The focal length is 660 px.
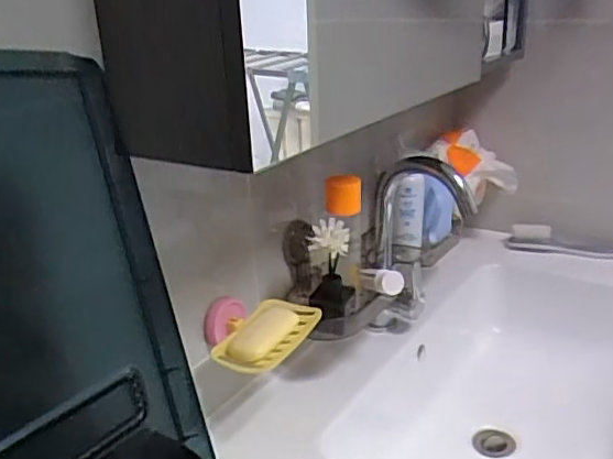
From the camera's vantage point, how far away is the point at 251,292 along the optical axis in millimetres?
792

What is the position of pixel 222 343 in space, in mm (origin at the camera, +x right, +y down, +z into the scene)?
(-86, 119, 684)

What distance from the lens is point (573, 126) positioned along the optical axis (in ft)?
3.625

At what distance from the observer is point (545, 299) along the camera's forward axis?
3.552 ft

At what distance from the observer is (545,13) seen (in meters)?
1.132

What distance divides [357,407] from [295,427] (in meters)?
0.099

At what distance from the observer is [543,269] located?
1.121 m

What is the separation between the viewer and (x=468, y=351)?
1013 millimetres

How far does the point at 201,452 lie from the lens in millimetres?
515

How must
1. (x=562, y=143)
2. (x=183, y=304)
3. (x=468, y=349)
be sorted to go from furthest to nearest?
1. (x=562, y=143)
2. (x=468, y=349)
3. (x=183, y=304)

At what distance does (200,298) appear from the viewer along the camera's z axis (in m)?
0.774

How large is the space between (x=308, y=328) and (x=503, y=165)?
1.927 ft

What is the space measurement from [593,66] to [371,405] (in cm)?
61.1

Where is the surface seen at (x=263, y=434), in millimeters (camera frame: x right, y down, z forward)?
(-52, 248, 799)

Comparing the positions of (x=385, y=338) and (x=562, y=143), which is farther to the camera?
(x=562, y=143)

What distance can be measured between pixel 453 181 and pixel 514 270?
38.4 cm

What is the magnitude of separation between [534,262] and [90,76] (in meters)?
0.894

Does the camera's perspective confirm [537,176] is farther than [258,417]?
Yes

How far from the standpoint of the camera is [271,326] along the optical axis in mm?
704

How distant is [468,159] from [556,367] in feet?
1.192

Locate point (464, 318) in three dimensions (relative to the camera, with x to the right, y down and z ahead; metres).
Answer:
(0.251, 0.142, 1.036)

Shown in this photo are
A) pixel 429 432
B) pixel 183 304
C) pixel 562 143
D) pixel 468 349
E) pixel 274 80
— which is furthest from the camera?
pixel 274 80

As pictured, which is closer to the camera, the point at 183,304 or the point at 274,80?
the point at 183,304
